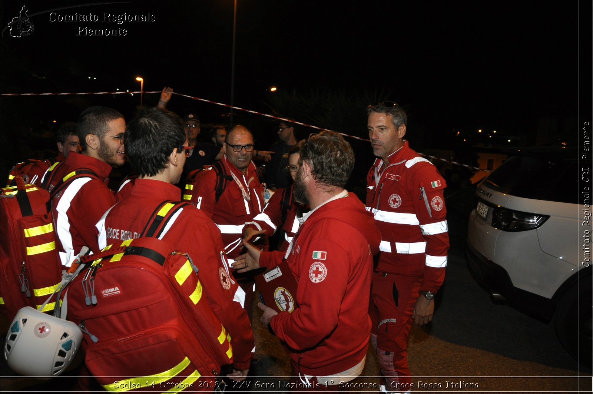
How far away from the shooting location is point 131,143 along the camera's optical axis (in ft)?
6.45

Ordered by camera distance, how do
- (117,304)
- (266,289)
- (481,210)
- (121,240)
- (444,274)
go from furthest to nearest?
(481,210)
(444,274)
(266,289)
(121,240)
(117,304)

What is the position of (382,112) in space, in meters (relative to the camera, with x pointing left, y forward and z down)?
(-0.80, 3.57, -0.79)

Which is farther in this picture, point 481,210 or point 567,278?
point 481,210

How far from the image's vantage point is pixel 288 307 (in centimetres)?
211

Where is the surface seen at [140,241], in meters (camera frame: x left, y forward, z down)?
(0.63, 1.56, 0.18)

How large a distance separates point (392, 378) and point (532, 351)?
2152mm

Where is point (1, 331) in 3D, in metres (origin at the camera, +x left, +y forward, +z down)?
(3.42, 4.47, 1.56)

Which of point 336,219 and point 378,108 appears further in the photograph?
point 378,108

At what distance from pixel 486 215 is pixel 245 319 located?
3809 mm

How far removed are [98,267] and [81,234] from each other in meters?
1.21

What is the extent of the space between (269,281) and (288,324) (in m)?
0.27

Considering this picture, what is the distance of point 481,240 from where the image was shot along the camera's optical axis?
4.69m

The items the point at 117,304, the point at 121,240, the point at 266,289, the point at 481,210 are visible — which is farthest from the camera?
the point at 481,210

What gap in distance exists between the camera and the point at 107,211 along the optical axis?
2.17 metres

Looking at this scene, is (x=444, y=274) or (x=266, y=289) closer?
(x=266, y=289)

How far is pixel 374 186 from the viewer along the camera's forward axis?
3713mm

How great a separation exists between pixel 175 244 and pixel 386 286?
2116mm

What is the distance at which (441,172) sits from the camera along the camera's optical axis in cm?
963

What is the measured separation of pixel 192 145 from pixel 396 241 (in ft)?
10.8

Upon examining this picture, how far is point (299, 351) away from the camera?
2104 mm

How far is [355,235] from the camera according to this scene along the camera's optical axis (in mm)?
2006

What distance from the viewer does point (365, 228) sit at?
2115 millimetres
